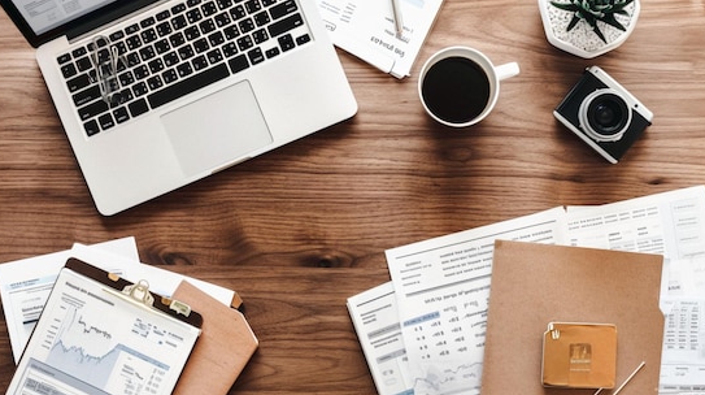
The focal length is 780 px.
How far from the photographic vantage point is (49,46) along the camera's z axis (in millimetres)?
920

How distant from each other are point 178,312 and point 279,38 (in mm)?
349

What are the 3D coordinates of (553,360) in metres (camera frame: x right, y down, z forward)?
(0.24, 0.19, 0.93)

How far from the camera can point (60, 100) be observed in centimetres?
93

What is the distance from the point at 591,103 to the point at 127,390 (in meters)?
0.65

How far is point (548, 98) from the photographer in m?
0.96

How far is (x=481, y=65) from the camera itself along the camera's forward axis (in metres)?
0.91

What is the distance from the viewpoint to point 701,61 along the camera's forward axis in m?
0.96

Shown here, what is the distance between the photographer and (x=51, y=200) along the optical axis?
958mm

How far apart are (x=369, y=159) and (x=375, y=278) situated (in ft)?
0.48

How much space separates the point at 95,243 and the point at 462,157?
464 mm

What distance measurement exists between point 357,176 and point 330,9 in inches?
8.3

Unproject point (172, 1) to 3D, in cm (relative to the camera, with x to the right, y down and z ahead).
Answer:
(-21, -23, 92)

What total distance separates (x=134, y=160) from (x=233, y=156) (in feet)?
0.39

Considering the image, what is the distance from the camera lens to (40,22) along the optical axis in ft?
2.92

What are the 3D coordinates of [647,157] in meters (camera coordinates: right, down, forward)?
(0.36, -0.05, 0.96)

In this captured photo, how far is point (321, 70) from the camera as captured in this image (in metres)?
0.93

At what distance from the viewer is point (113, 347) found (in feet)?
3.04
